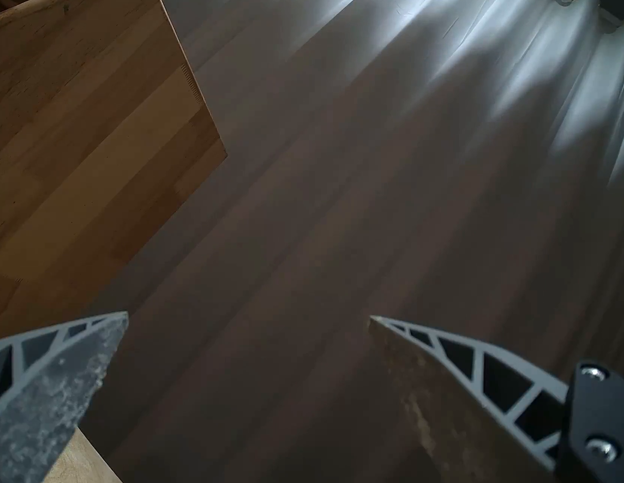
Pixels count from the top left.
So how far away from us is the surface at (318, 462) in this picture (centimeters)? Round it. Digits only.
85
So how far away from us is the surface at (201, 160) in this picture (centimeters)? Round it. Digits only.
47
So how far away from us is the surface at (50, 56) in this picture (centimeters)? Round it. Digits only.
21
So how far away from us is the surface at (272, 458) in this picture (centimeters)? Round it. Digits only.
85
